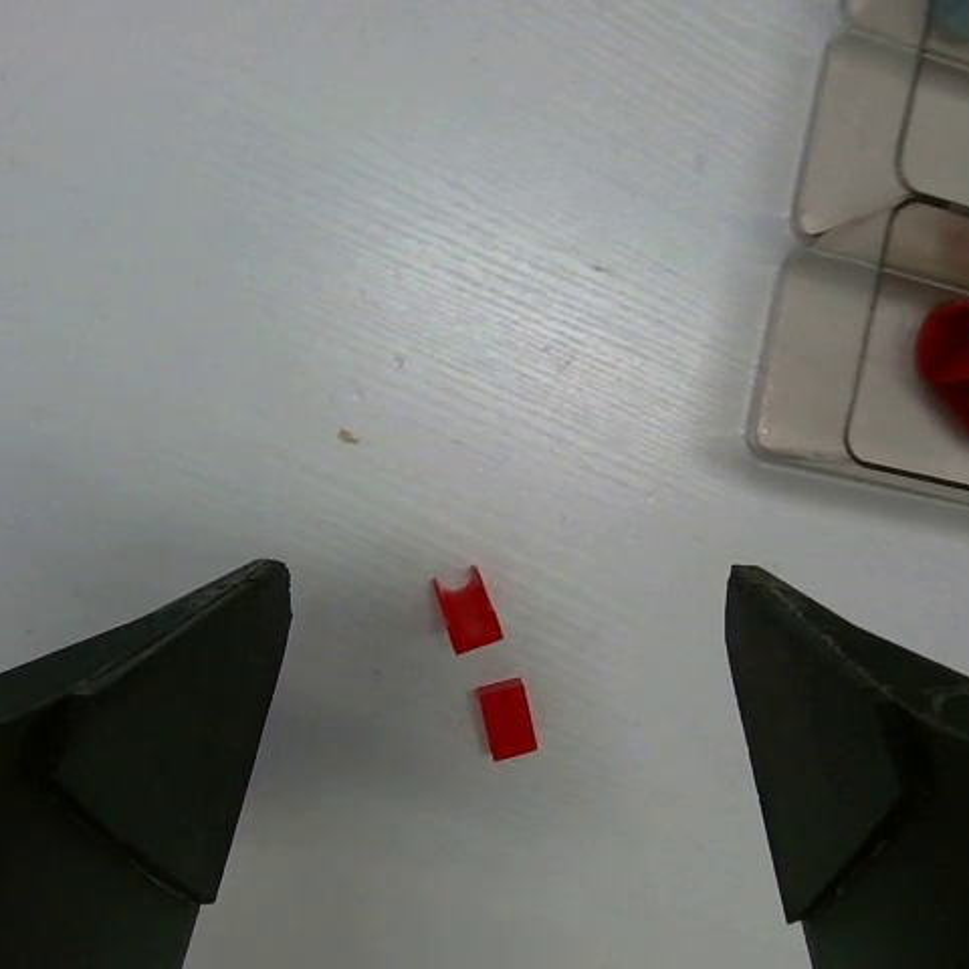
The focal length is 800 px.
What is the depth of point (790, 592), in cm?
12.6
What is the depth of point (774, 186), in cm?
27.9
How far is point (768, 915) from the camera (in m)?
0.30
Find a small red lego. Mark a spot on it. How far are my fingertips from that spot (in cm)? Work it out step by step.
Where the fingertips would meet: pixel (503, 581), depth ≈ 14.9 cm
Small red lego: pixel (503, 701), depth ≈ 26.9 cm
Forward = object depth − fingertip depth = 26.9 − 14.9 = 12.0 cm
Right of the fingertips ≈ -0.4 cm
Down from the fingertips ≈ 5.4 cm
Straight-line distance = √(forward² + right² + down²) = √(12.0² + (-0.4)² + 5.4²) = 13.2 cm
